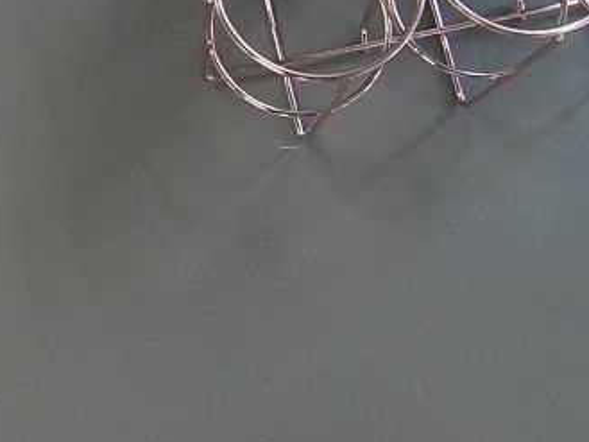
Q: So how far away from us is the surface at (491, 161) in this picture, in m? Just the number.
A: 0.457
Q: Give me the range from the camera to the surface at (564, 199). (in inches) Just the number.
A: 18.1
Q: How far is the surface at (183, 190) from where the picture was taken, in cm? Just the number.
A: 43.3
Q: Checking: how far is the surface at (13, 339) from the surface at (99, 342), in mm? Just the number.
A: 44
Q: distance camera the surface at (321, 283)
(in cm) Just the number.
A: 43.6
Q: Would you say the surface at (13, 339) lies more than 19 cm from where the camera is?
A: Yes.
